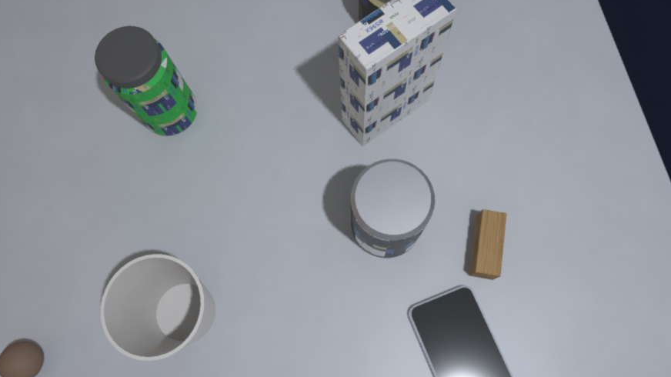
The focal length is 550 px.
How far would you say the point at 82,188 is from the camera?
0.605 m

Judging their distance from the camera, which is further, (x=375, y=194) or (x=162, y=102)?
(x=162, y=102)

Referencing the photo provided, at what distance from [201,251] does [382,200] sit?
21.9 cm

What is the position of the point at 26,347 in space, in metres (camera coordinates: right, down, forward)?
(-0.300, 0.154, 0.530)

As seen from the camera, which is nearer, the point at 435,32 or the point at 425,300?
the point at 435,32

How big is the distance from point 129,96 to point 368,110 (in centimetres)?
22.5

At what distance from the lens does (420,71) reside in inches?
20.46

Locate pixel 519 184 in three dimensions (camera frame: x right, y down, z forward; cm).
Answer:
(19.8, -0.5, 59.0)

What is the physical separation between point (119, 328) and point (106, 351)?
91 millimetres

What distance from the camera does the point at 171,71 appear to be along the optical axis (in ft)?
1.749

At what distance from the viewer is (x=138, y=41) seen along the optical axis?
50.3 centimetres

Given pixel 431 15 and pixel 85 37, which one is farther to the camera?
pixel 85 37

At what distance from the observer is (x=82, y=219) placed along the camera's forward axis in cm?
59.5

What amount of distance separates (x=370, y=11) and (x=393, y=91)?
12.0 centimetres

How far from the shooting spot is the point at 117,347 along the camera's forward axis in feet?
1.521

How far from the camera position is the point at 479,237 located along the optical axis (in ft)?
1.785

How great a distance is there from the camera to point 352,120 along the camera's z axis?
0.574m

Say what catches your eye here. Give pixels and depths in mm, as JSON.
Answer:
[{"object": "cup", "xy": [155, 308], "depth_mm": 560}, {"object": "can", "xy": [390, 207], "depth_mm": 475}, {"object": "ball", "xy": [20, 362], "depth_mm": 520}, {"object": "jar", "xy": [146, 80], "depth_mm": 503}]
